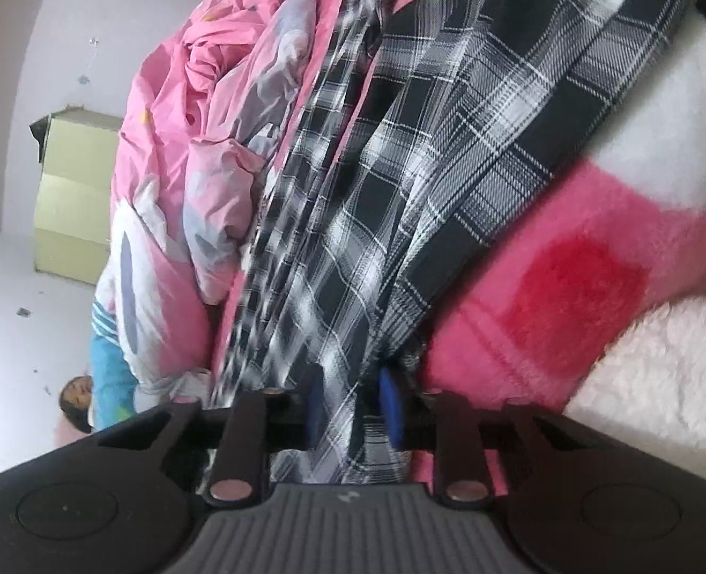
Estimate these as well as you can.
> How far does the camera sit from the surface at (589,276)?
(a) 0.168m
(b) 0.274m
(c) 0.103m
c
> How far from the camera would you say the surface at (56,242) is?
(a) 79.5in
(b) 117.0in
a
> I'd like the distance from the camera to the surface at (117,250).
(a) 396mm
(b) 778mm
b
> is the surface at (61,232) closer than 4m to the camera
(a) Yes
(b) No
a
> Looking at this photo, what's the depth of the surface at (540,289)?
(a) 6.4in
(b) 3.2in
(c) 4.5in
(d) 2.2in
c
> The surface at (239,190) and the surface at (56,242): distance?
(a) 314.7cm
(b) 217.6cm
b
